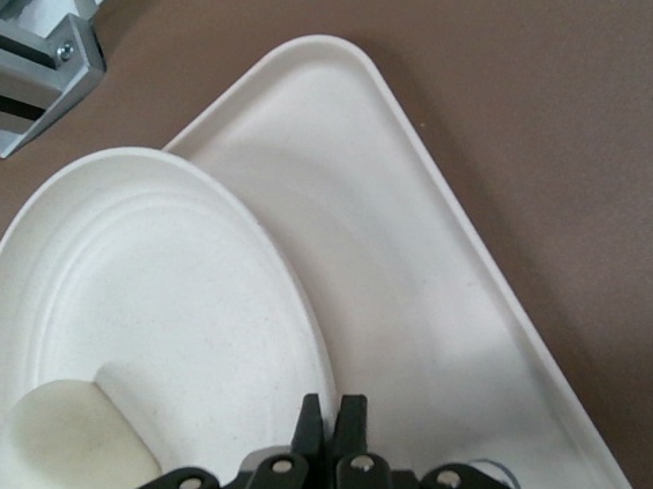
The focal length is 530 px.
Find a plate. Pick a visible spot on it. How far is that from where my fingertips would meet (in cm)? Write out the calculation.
Where the fingertips would meet: pixel (335, 423), depth ≈ 16.4 cm
Plate: pixel (137, 281), depth ≈ 19.3 cm
Ahead = object depth − fingertip depth = 19.3 − 16.4 = 2.9 cm
Right of the fingertips ≈ -7.5 cm
Down from the fingertips ≈ -4.2 cm
Straight-line distance = √(ahead² + right² + down²) = √(2.9² + (-7.5)² + (-4.2)²) = 9.1 cm
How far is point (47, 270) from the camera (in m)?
0.21
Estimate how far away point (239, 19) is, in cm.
22.1
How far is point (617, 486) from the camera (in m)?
0.14
